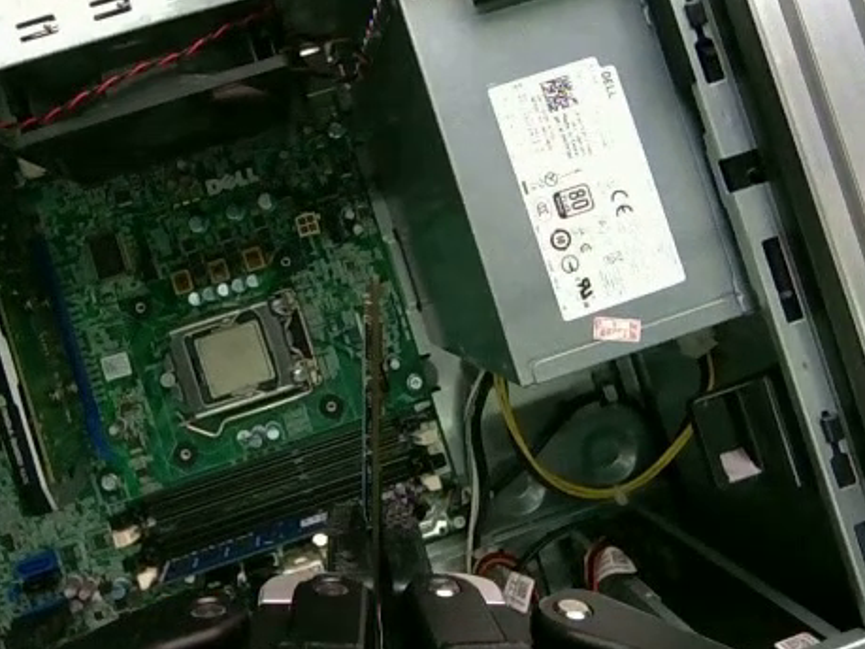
The white label at x=564, y=119 is roughly 42 mm across.
In real life, the white label at x=564, y=119 is about 77 mm long.
distance from the green motherboard at x=121, y=346 to the white label at x=564, y=119 is roughly 236 mm
The white label at x=564, y=119 appears at a camera distance of 238 mm.
The range from the camera to the grey power box at x=543, y=172 is 236 mm.
